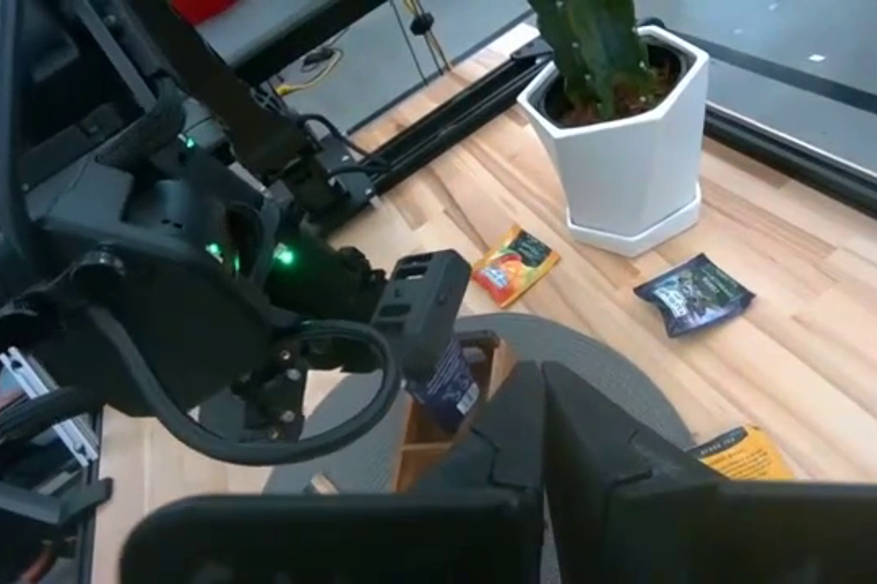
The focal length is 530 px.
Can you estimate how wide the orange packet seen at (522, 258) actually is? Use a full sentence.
For the orange packet seen at (522, 258), the width is 2.9 inches.
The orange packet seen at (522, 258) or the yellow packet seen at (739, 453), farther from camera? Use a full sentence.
Of the orange packet seen at (522, 258) and the yellow packet seen at (739, 453), the more remote from the camera is the orange packet.
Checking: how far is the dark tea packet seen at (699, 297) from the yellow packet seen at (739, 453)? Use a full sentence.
The vector from the dark tea packet seen at (699, 297) to the yellow packet seen at (739, 453) has a length of 4.9 inches.
